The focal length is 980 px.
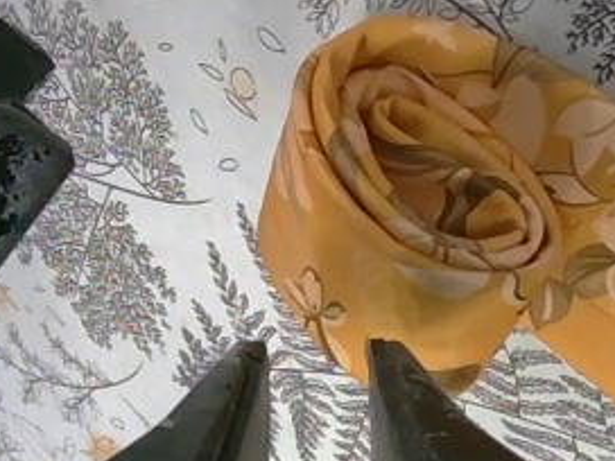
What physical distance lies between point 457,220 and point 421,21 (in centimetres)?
3.4

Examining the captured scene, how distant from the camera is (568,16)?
0.509 ft

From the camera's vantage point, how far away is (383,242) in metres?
0.151

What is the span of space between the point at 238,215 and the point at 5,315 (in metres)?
0.139

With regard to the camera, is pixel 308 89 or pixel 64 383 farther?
pixel 64 383

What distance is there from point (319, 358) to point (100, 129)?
83 mm

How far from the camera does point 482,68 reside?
0.529 feet

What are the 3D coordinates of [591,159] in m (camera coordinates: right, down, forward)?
(0.045, -0.011, 0.154)

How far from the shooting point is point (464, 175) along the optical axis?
0.512ft

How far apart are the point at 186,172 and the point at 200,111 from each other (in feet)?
0.060

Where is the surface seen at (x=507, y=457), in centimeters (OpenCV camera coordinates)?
(2.0, 2.3, 9.7)

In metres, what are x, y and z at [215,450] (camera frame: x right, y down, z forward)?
(-0.009, 0.022, 0.099)

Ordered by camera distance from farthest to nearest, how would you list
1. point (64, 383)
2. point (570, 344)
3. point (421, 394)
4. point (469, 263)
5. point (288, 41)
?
point (64, 383), point (288, 41), point (570, 344), point (469, 263), point (421, 394)

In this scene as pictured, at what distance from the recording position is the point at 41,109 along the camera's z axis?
0.269m

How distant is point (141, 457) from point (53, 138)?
2.01 inches

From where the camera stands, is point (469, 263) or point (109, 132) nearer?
point (469, 263)

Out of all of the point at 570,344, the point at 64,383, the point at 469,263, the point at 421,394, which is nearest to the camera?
the point at 421,394

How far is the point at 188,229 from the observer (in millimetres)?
244

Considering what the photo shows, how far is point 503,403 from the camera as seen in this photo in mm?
195

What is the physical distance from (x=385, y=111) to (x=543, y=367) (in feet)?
0.204

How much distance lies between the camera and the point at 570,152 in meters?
0.156

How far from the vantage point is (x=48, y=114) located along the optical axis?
10.53 inches
